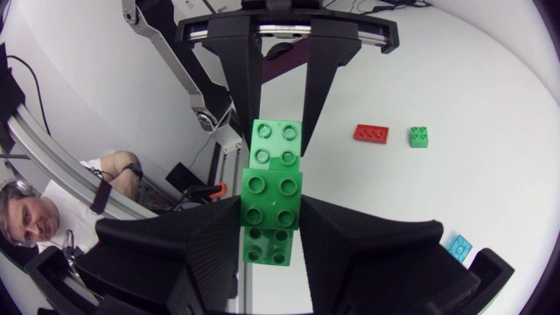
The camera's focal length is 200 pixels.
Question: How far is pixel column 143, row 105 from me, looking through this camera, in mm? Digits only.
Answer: 1194

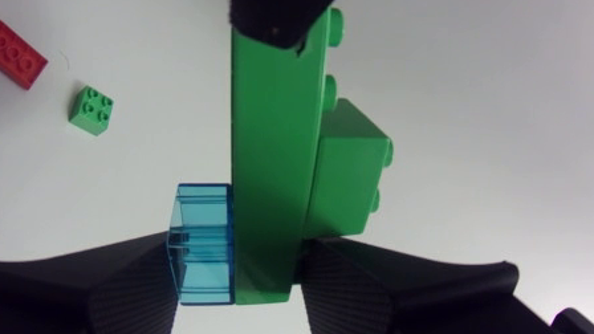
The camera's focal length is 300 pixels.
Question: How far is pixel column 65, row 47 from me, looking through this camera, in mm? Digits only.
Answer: 203

